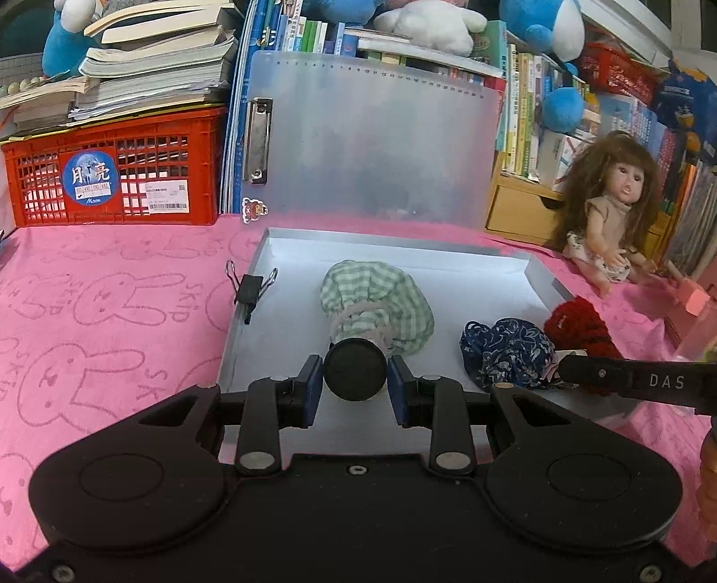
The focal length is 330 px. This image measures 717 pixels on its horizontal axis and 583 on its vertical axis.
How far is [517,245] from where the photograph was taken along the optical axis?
448 millimetres

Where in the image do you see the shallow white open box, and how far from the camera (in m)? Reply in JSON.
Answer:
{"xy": [287, 250], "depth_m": 0.316}

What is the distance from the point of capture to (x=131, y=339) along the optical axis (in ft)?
0.674

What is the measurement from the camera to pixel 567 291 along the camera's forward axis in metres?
0.290

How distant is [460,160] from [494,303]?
0.666 ft

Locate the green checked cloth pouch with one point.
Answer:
[376, 305]

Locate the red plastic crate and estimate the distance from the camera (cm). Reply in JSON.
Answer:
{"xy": [117, 175], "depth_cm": 32.8}

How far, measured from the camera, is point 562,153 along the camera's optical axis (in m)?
0.424

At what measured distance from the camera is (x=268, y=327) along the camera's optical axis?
0.764 feet

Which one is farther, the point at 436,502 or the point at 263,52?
the point at 263,52

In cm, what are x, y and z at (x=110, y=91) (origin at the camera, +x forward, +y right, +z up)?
(26.5, -29.3, 22.7)

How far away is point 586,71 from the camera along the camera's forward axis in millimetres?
435

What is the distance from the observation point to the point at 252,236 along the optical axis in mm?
367

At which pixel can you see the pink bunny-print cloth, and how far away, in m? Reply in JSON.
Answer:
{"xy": [112, 314], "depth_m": 0.222}

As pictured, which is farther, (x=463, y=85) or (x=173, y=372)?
(x=463, y=85)

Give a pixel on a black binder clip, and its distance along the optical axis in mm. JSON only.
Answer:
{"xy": [249, 289], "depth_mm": 225}

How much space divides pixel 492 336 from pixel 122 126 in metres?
0.439

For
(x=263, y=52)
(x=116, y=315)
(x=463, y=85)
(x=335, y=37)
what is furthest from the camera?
(x=463, y=85)

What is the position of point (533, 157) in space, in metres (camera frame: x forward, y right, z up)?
(0.482, 0.300, 0.213)

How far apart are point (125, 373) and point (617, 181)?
0.608 metres

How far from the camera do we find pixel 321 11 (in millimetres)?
335

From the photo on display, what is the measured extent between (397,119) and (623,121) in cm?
44.9
